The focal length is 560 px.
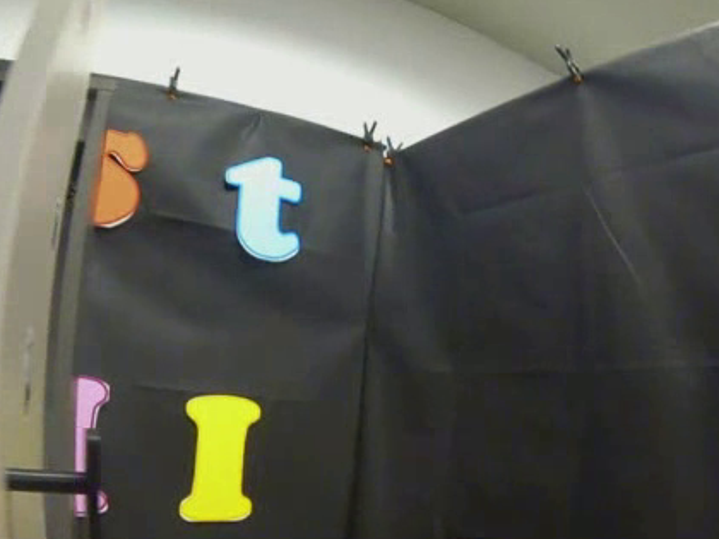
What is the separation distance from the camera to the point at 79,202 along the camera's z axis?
0.434 m

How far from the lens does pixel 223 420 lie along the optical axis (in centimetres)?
99.4

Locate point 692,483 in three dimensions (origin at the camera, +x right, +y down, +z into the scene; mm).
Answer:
(490, 327, 627)

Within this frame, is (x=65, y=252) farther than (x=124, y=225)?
No

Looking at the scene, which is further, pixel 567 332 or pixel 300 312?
pixel 300 312

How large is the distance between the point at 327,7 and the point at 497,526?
1735mm

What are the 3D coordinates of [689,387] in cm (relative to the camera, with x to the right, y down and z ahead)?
(48.7, 17.9, 68.2)

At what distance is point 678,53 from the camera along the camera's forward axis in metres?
0.794

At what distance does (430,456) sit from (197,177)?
79.3 centimetres

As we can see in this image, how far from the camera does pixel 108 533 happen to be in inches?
32.40

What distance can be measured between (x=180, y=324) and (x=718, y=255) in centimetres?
93.8

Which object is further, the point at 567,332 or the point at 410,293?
the point at 410,293

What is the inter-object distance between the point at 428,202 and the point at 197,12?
2.942 feet

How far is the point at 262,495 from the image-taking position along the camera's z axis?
999mm

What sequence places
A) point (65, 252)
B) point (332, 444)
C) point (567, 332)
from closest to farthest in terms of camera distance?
point (65, 252)
point (567, 332)
point (332, 444)

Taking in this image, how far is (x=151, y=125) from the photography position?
105.3 centimetres

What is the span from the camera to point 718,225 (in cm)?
70.6

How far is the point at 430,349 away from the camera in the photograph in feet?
3.590

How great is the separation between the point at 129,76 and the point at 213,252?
0.521 meters

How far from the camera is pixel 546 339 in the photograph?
896mm

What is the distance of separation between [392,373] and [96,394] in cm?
60.8

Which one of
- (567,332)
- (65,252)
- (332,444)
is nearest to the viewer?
(65,252)

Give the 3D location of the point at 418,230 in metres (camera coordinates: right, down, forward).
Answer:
(0.132, -0.100, 1.208)
